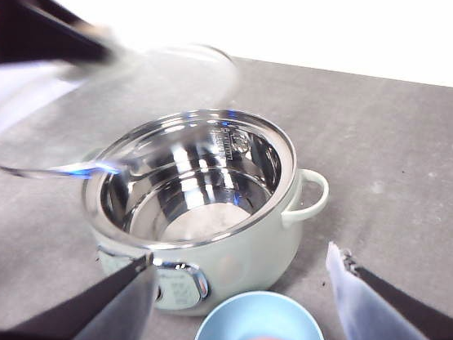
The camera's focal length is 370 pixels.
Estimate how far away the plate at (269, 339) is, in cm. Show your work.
Physical span ≈ 11.8 cm
Endpoints: (194, 339), (324, 339)
Span in pixels = 324 - 194 = 130 px
Distance from the camera = focal length * physical span / span in pixels = 370 * 11.8 / 130 = 33.6 cm
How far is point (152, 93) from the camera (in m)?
0.835
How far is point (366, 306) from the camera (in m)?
0.103
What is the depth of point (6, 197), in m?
0.614
